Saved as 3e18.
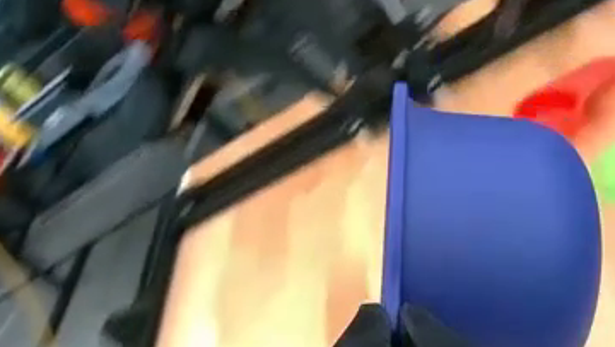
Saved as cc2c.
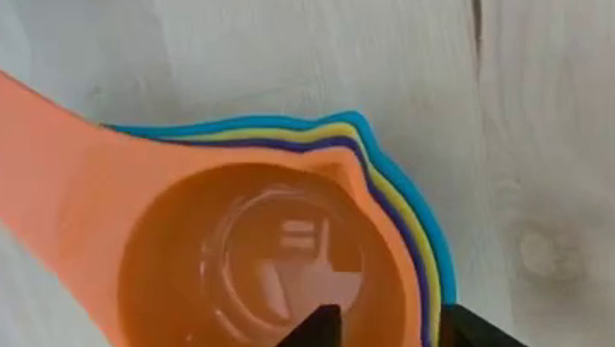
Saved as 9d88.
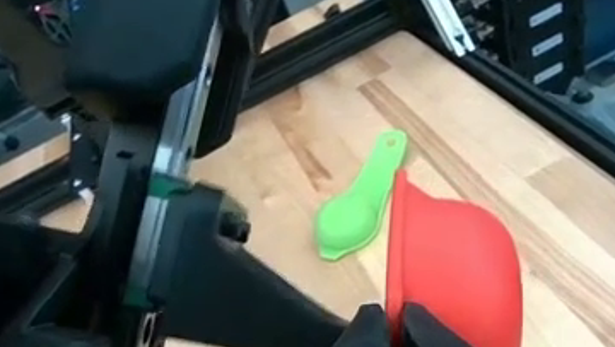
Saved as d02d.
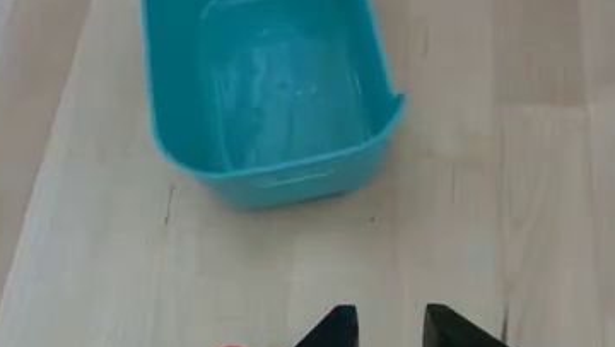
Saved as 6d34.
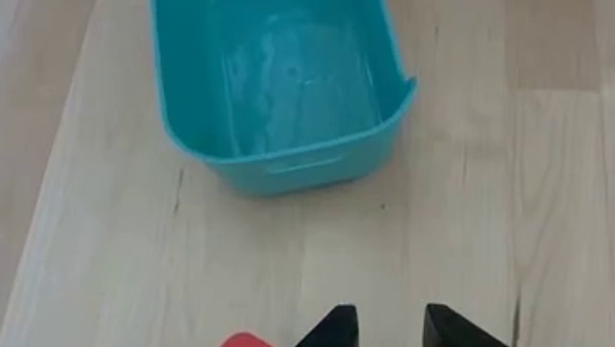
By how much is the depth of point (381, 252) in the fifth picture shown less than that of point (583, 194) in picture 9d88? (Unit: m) 0.133 m
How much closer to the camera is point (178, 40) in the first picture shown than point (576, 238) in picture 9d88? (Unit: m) 0.061 m
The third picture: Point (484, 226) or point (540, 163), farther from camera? point (540, 163)
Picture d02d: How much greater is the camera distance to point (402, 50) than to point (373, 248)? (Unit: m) 0.048 m
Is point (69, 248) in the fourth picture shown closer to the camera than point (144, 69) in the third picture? no
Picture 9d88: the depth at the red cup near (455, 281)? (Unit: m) 0.119 m
